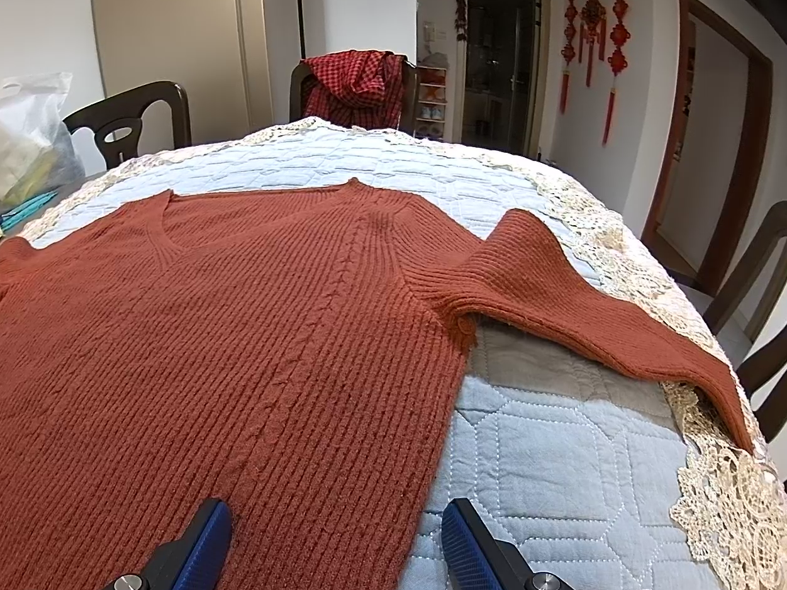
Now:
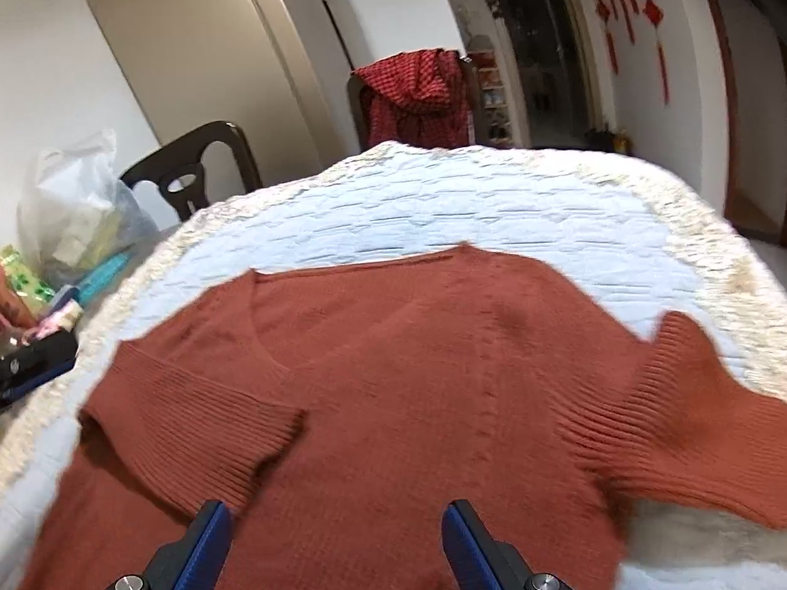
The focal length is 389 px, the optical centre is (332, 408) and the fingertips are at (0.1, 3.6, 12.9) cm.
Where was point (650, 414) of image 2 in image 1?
[487, 266]
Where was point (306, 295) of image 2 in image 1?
[212, 208]
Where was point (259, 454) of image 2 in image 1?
[147, 297]
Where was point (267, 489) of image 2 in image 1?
[148, 317]
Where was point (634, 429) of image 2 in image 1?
[472, 275]
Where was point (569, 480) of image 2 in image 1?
[413, 306]
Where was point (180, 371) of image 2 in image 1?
[90, 255]
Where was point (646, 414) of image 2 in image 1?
[483, 266]
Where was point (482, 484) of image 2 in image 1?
[334, 309]
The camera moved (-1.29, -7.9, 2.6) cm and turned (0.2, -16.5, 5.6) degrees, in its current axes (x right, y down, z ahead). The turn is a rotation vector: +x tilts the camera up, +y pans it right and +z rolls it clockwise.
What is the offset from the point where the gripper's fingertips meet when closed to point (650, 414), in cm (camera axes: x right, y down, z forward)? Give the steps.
In image 1: (487, 266)
Lens distortion: too large to triangulate
Estimated depth ~ 11.5 cm
Right of the camera ~ 12.6 cm
Down from the camera ~ 0.3 cm
Offset = (right, down, depth) - fingertips = (12.6, 0.3, 11.5) - (0.1, 3.6, 12.9) = (12.5, -3.3, -1.4) cm
Between the fingers? no
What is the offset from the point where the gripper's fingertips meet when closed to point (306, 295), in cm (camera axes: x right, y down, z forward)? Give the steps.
In image 1: (212, 208)
Lens distortion: too large to triangulate
Estimated depth ~ 28.5 cm
Right of the camera ~ -2.0 cm
Down from the camera ~ -8.5 cm
Offset = (right, down, depth) - fingertips = (-2.0, -8.5, 28.5) - (0.1, 3.6, 12.9) = (-2.1, -12.1, 15.6) cm
Between the fingers? no
